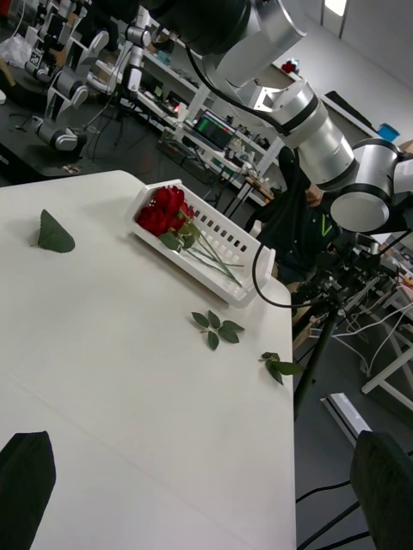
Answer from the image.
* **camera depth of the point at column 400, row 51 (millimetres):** 4366
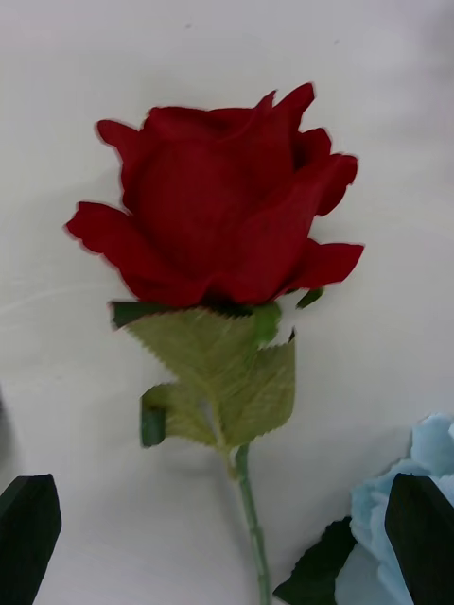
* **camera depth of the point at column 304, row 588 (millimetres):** 190
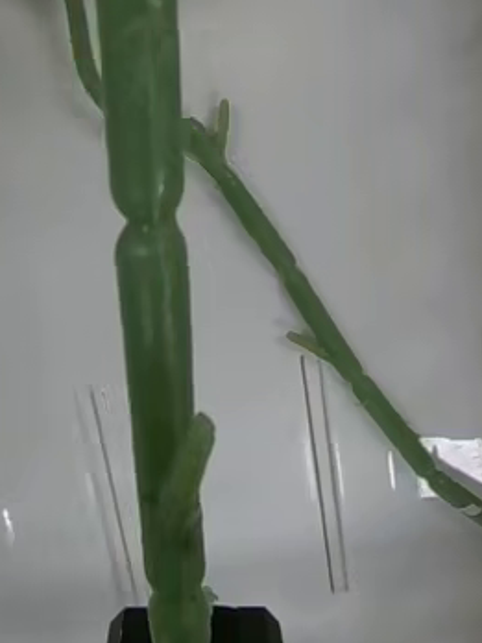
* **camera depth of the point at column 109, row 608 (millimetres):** 209
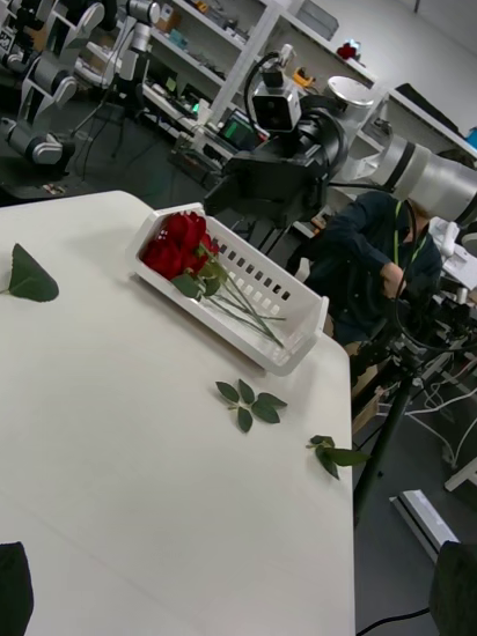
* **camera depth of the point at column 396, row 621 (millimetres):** 1599
